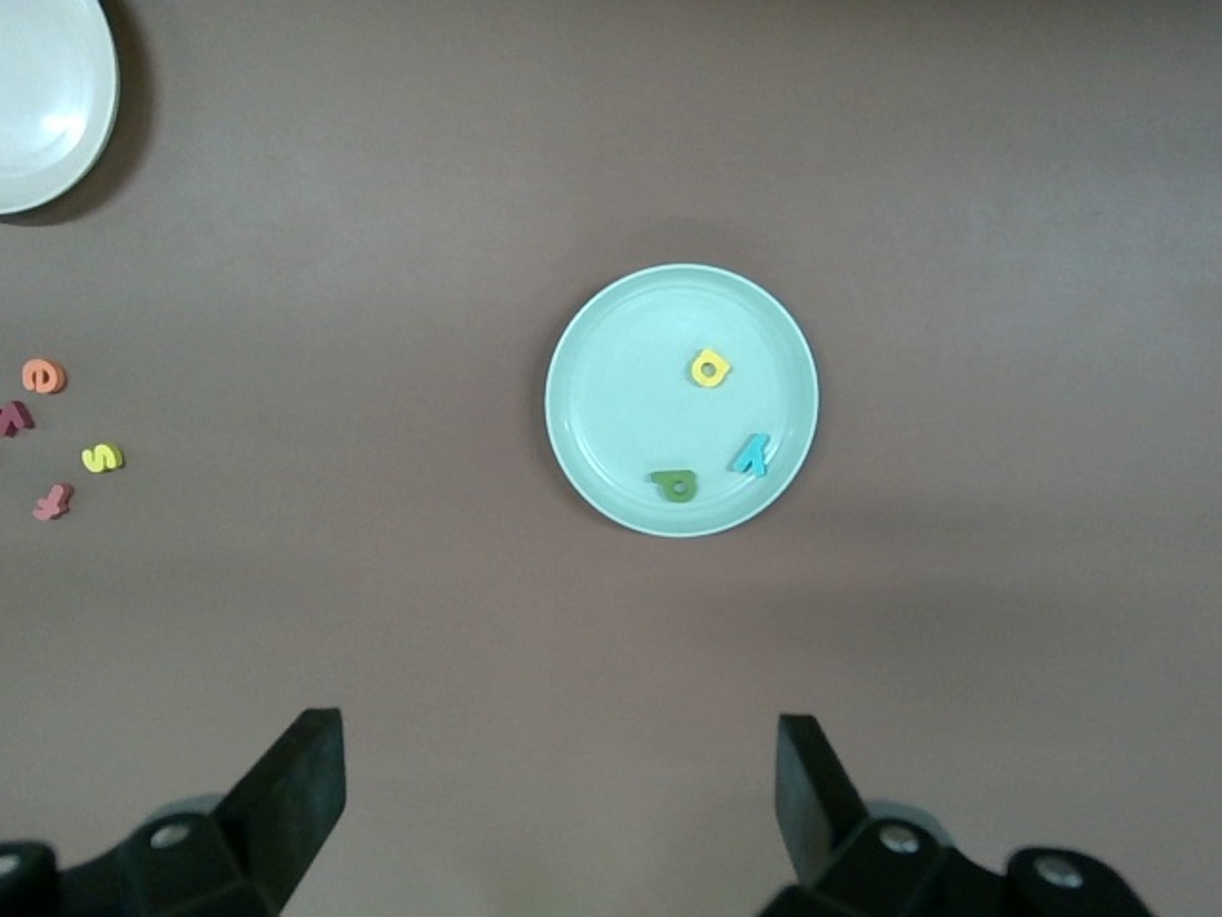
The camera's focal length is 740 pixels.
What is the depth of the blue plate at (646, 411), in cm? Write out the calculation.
True size ≈ 19.9 cm
Edge pixels: (585, 497), (778, 304)
Size in pixels = √((778 - 585)² + (497 - 304)²) = 273 px
Depth = focal length · true size / size in pixels = 740 · 19.9 / 273 = 53.9 cm
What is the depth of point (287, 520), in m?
0.577
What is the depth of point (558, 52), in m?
0.518
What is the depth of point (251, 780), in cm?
12.1
